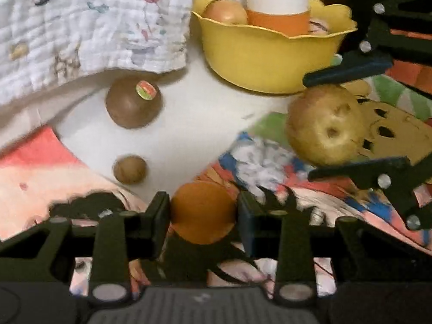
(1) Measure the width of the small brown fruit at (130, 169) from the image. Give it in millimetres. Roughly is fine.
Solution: 31 mm
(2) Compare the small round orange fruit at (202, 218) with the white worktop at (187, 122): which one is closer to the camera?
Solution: the small round orange fruit
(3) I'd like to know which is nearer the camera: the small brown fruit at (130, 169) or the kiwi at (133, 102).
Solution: the small brown fruit
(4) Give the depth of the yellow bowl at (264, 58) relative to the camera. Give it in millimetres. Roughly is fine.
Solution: 339 mm
